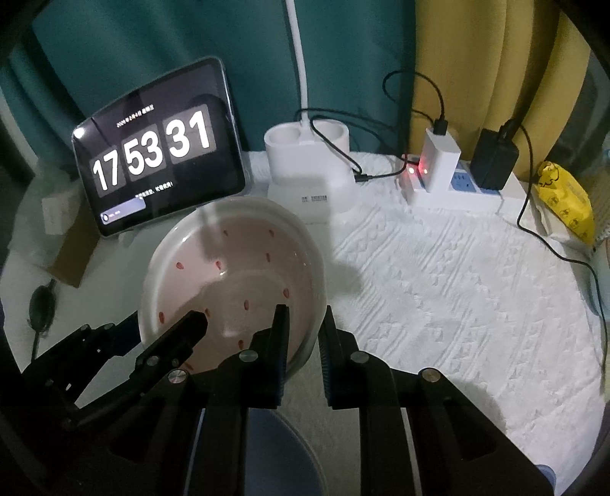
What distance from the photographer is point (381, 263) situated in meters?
0.214

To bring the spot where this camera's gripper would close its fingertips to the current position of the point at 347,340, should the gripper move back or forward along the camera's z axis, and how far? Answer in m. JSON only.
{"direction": "back", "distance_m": 0.038}

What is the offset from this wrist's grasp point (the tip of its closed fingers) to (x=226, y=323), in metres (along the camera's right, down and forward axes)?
(-0.057, 0.019, 0.032)

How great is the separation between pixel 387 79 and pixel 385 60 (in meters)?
0.027

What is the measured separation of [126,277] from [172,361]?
0.217m

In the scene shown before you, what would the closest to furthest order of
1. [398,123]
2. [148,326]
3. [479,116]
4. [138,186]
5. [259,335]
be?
[259,335] → [148,326] → [479,116] → [138,186] → [398,123]

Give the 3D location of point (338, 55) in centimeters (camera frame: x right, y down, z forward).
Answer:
(4.1, -22.3, 20.0)

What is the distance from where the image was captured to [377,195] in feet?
0.849

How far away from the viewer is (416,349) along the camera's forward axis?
0.546 ft

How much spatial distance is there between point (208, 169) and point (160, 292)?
0.544 ft

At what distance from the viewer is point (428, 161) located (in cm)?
20.6

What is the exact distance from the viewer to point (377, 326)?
0.601 ft

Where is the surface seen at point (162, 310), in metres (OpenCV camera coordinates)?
(-0.094, 0.041, 0.135)

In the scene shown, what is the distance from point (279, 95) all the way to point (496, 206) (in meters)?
0.293

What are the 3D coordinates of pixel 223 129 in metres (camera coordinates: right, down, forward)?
(-0.089, -0.133, 0.228)

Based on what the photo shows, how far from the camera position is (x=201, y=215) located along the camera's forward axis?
5.62 inches

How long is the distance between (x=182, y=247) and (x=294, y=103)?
19.7cm

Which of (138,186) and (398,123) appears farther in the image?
(398,123)

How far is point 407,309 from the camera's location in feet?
0.612

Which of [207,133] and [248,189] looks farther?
[248,189]

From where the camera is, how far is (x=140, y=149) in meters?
0.221

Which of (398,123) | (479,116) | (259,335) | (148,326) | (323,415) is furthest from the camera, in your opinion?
(398,123)

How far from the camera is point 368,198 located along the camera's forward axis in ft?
0.846

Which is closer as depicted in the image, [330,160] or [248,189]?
[330,160]

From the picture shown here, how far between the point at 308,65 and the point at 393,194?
0.590 ft

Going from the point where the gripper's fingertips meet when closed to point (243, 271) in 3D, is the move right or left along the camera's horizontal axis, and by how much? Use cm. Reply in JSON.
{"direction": "left", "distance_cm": 4.5}

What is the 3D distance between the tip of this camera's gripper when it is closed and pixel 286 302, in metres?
0.028
